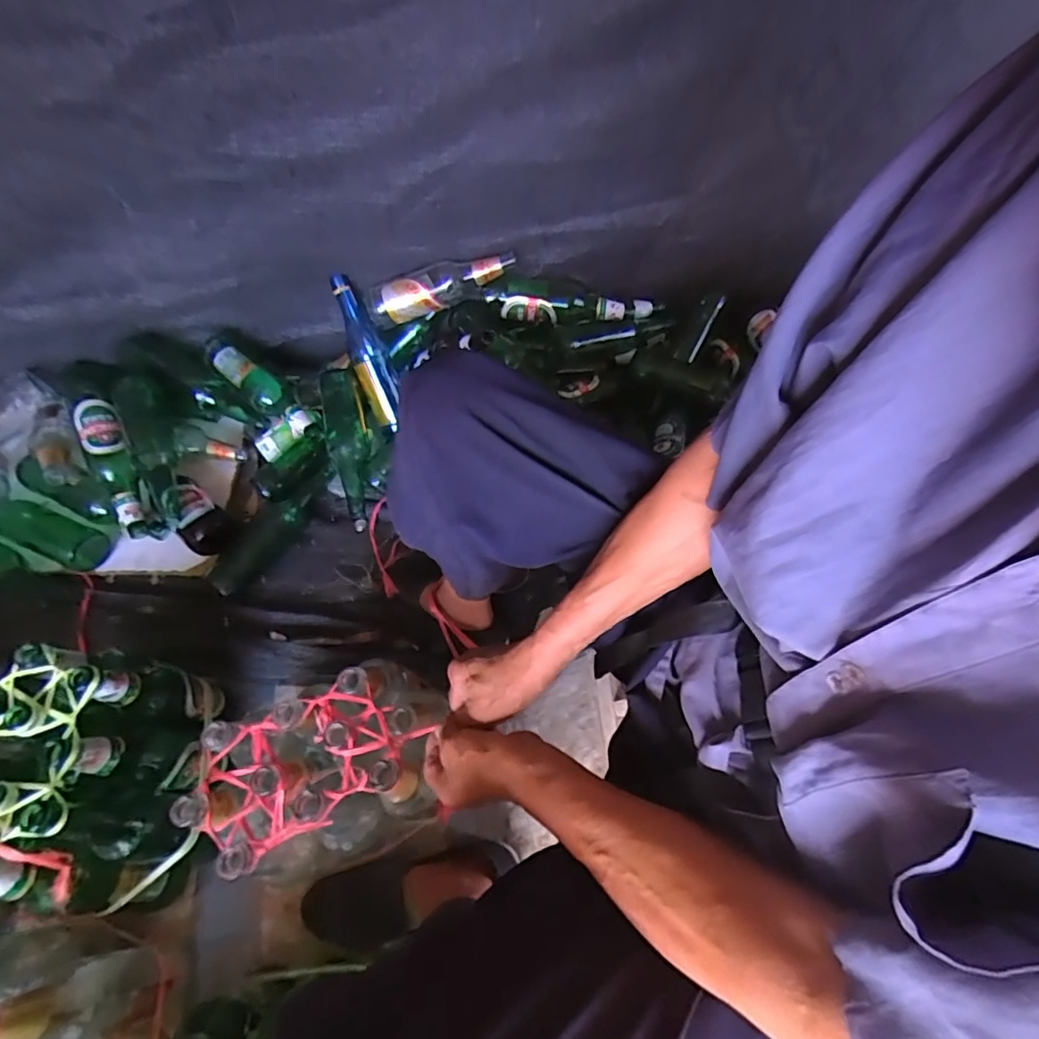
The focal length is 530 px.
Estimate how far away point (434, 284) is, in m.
0.863
